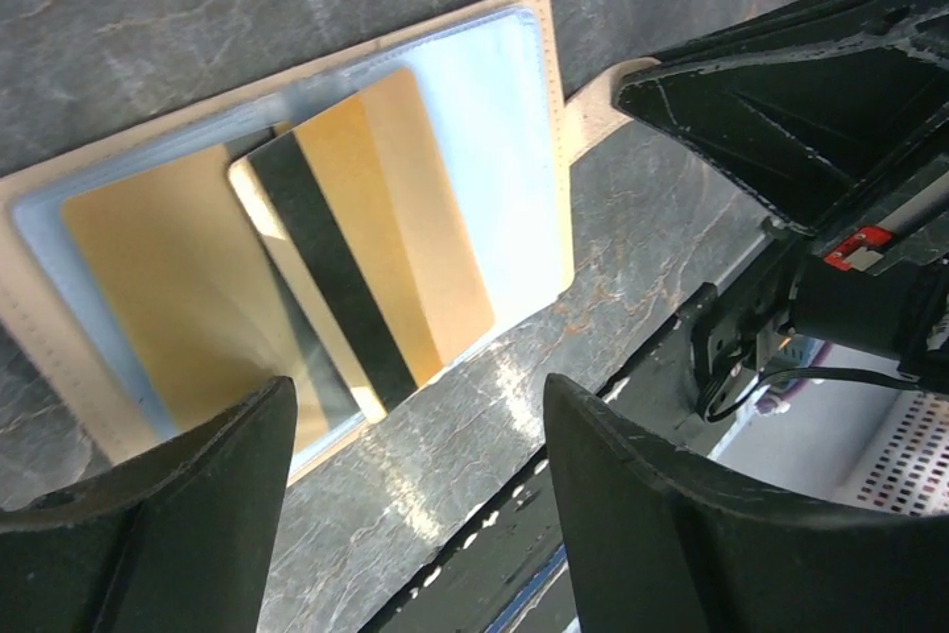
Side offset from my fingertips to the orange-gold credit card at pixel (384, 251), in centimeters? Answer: 0.9 cm to the left
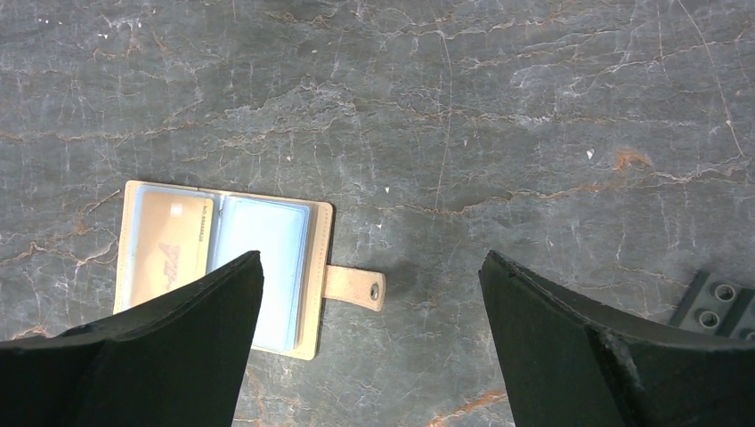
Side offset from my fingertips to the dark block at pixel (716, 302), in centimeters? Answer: 18.2 cm to the right
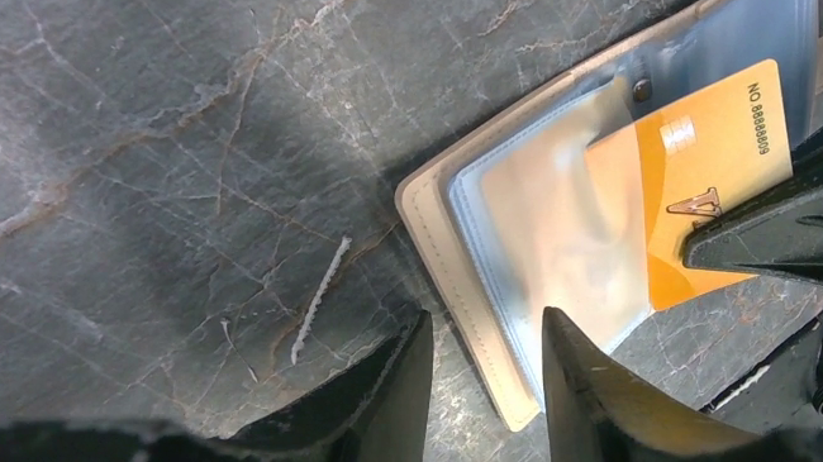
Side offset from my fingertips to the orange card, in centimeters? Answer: 6.4 cm to the right
